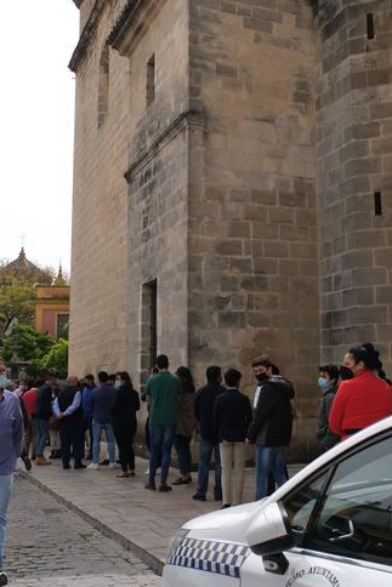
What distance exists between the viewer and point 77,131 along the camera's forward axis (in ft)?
78.6

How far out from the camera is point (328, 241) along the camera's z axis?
12806 mm

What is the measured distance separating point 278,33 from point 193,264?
4513mm

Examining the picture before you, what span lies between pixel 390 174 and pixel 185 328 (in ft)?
13.4

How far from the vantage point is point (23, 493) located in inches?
455

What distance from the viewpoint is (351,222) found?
12.1 metres

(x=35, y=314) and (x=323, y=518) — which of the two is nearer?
(x=323, y=518)

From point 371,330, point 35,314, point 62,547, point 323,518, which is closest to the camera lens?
point 323,518

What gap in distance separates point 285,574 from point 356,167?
10334 mm

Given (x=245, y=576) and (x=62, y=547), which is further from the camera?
(x=62, y=547)

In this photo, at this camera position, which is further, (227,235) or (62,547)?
(227,235)

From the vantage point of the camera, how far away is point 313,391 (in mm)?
12732

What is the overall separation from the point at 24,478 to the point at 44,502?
10.3 ft

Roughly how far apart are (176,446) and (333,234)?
4.29 m

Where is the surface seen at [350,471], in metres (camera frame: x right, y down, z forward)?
(0.52, 0.59, 2.56)

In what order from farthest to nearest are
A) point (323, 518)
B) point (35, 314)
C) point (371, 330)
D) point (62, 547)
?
1. point (35, 314)
2. point (371, 330)
3. point (62, 547)
4. point (323, 518)

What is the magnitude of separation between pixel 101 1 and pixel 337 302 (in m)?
12.4

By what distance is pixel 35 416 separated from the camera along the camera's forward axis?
15.6m

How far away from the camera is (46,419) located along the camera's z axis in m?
15.6

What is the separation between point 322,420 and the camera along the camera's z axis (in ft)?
28.2

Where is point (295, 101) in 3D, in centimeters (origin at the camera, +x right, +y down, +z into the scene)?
(175, -338, 1329)

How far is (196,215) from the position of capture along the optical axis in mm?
12468

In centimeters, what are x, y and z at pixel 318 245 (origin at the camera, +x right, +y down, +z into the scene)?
(211, -83, 1307)
